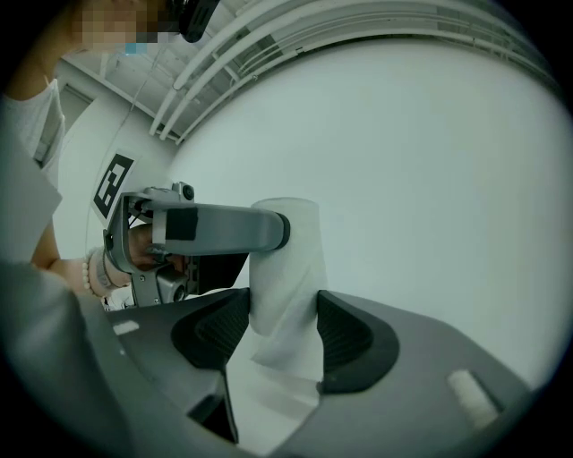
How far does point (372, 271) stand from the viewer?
0.513 feet

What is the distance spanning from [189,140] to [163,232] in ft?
5.560

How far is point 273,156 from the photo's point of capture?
0.321 meters

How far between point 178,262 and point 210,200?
345mm

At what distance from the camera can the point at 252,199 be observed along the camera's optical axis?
1.004 feet

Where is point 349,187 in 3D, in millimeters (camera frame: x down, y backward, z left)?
(-64, -206, -103)

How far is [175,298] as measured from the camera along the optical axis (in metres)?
0.090

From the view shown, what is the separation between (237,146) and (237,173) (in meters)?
0.157

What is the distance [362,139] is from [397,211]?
159 mm

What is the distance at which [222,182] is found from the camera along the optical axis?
1.325 feet

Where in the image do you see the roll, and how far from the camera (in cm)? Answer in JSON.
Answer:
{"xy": [287, 267], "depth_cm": 8.9}

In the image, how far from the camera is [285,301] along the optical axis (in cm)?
8.9

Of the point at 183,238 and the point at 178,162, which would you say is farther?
the point at 178,162

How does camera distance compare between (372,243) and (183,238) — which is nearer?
(183,238)

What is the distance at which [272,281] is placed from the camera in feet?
0.292

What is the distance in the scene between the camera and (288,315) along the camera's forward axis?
91 millimetres

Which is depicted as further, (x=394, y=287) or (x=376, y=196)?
(x=376, y=196)

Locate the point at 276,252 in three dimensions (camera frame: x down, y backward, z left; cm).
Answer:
(1.8, -9.0, 0.7)
